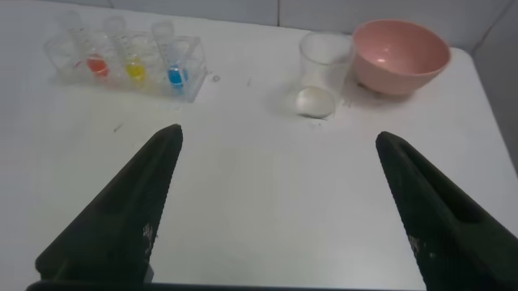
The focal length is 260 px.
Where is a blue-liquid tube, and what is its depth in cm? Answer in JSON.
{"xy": [163, 28], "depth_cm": 35.7}
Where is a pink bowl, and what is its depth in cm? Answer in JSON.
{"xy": [401, 56], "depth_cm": 46.4}
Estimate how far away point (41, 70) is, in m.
0.495
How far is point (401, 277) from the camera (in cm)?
28.8
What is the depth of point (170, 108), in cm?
43.5
